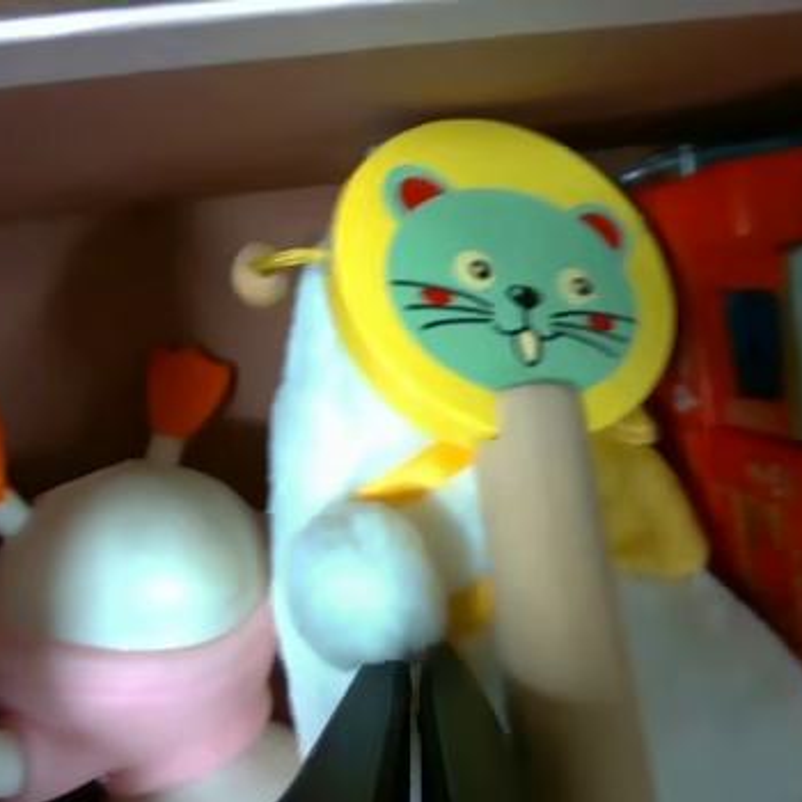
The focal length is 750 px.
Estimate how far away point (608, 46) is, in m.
0.086
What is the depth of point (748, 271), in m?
0.116
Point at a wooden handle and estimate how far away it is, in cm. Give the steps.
Location: (555, 626)
Edges: (495, 622), (614, 600)
Apparent size = sqrt((614 - 495)^2 + (622 - 600)^2) = 121 px
Real size ≈ 1.4 cm
Depth = focal length * real size / apparent size = 750 * 1.4 / 121 = 8.7 cm
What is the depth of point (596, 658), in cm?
8.5
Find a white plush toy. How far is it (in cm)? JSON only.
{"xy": [379, 562], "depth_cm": 9.1}
